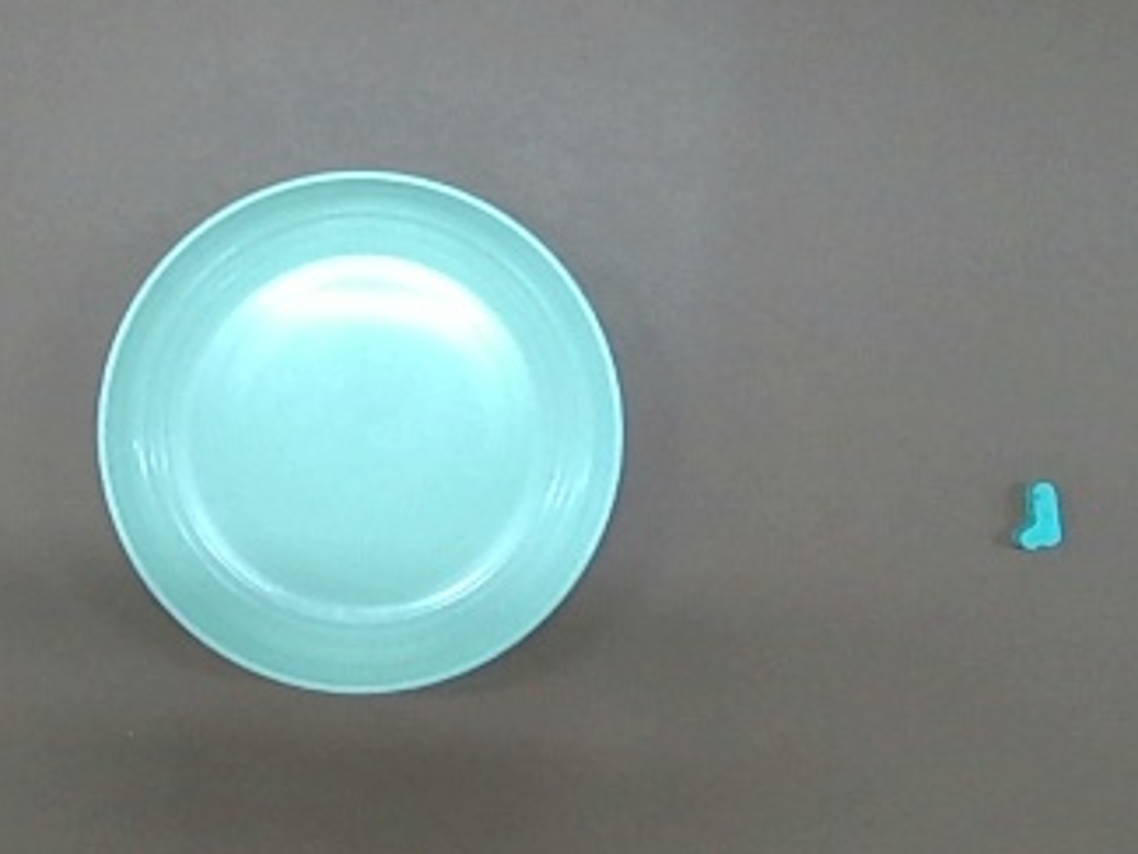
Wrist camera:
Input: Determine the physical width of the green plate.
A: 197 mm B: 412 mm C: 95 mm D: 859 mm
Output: A
